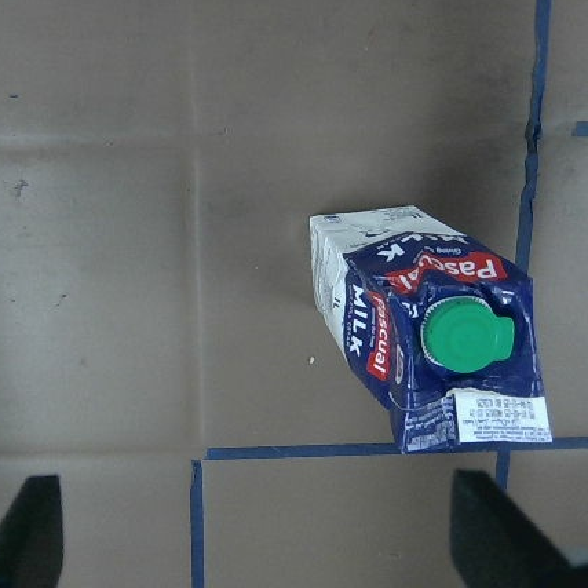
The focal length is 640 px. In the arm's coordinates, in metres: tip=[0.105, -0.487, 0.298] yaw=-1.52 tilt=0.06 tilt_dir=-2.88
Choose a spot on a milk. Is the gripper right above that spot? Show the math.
Milk: at (422, 332)
Spot straight below the gripper: (219, 272)
Gap right in the image: about 0.082 m
Gap up in the image: about 0.005 m (as if seen from straight overhead; perspective puts the point's pixel below the landing spot)
Image right, in the arm's axes = (cos(yaw), sin(yaw)) = (cos(-1.52), sin(-1.52)) = (0.051, -0.999)
Image up, in the arm's axes = (-sin(yaw), cos(yaw)) = (0.999, 0.051)
Move = gap right * image right + gap up * image up = 0.082 * (0.051, -0.999) + 0.005 * (0.999, 0.051) = (0.009, -0.082) m
Goal = tip + move = (0.105, -0.487) + (0.009, -0.082) = (0.114, -0.569) m
Length of the move = sqrt(0.009^2 + (-0.082)^2) = 0.082 m
Lined up (within 0.02 m)? 0.082 >= 0.02, so no
